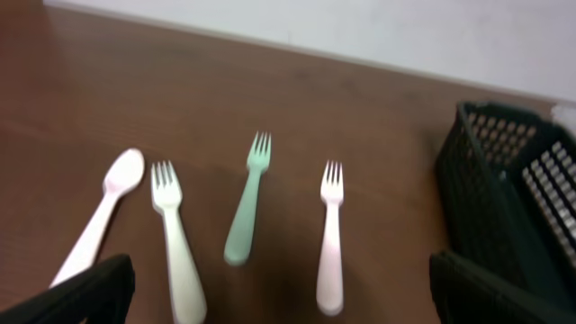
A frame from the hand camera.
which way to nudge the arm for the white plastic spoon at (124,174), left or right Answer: left
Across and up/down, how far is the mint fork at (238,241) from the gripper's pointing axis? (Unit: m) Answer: left by 0.047 meters, down by 0.110 meters
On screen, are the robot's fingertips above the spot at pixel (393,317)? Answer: yes
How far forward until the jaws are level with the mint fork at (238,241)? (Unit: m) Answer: ~0.137 meters
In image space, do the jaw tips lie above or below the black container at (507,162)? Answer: below
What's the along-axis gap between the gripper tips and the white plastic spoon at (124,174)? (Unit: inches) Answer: ~7.6 inches
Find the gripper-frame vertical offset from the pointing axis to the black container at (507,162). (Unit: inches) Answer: down by 3.6 inches
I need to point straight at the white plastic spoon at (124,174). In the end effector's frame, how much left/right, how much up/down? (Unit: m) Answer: left by 0.170 meters, down by 0.070 meters
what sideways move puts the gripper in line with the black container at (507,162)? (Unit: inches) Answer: right by 11.0 inches
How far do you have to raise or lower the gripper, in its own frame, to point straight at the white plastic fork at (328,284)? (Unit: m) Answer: down by 0.133 meters
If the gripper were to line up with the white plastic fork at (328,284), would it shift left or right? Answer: right
